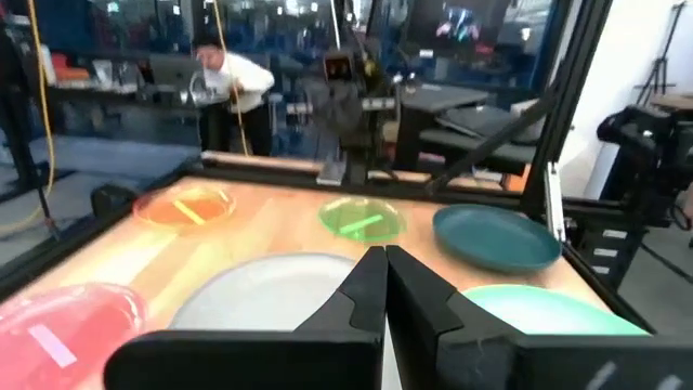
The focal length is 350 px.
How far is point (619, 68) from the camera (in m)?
1.749
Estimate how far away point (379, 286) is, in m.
0.076
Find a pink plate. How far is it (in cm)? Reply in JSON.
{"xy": [66, 326], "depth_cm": 34.5}
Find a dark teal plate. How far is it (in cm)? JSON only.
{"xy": [487, 234], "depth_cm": 60.1}
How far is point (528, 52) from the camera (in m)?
3.194
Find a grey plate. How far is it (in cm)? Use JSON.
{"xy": [263, 296], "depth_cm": 40.4}
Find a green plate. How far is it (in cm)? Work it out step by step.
Location: (364, 220)
Endpoints: (318, 215), (404, 223)
Apparent size = √((404 − 318)² + (223 − 215)²) = 86 px
Physical size ≈ 15.3 cm
Distance from the camera = focal length × physical size ÷ apparent size = 350 × 15.3 ÷ 86 = 62.3 cm
